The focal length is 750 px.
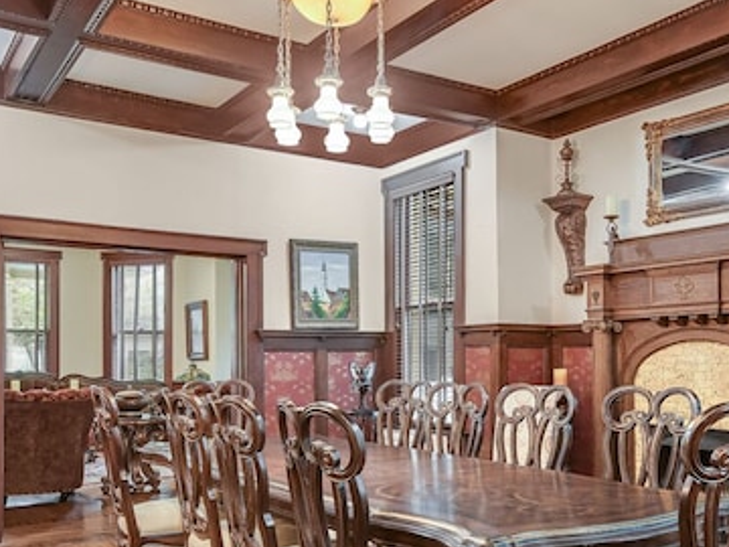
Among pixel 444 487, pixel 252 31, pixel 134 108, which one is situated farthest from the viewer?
pixel 134 108

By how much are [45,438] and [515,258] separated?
13.2 feet

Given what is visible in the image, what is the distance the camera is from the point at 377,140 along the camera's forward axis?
11.1 feet

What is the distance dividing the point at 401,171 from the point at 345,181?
50 centimetres

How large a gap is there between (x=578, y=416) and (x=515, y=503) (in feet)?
10.7

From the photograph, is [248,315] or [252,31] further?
[248,315]

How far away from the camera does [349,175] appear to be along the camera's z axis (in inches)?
263

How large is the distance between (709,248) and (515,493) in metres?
2.80

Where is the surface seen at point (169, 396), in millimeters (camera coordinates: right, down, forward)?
(-790, 505, 3081)

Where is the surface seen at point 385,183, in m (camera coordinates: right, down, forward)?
(0.20, -0.77, 6.75)

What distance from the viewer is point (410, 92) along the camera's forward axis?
16.8 feet

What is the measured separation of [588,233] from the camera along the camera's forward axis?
5.41m

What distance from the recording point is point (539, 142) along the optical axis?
18.9ft

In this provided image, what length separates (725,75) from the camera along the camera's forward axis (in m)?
4.56

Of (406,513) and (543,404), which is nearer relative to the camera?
(406,513)

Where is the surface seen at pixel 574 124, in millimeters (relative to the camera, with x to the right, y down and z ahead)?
(1546, -1077, 5591)

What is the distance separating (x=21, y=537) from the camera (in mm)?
5068

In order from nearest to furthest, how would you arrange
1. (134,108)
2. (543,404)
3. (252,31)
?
(543,404)
(252,31)
(134,108)

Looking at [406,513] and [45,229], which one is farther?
[45,229]

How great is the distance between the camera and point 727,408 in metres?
1.70

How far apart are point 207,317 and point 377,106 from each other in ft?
21.8

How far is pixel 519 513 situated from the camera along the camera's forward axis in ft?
6.67

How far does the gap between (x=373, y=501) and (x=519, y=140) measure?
13.1 feet
